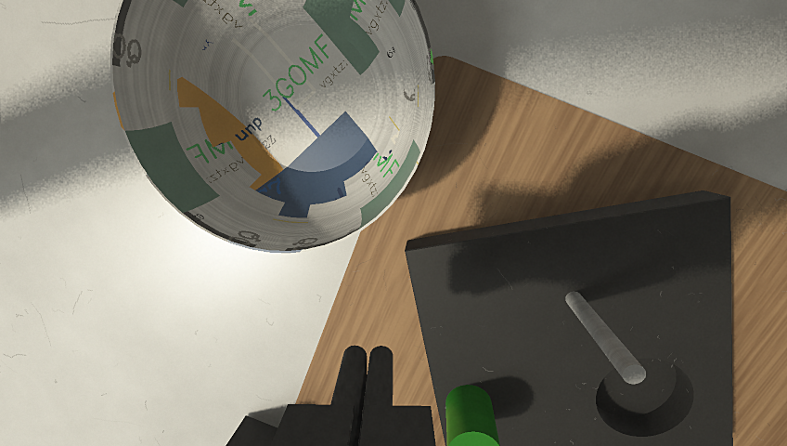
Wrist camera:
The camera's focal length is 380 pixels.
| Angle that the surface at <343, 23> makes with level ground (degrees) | 40 |
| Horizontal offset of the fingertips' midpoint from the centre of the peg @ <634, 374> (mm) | 96 |
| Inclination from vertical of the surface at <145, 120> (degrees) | 11 |
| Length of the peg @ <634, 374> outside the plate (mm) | 62 |
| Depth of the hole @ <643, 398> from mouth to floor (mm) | 15 |
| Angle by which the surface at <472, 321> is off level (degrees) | 0 |
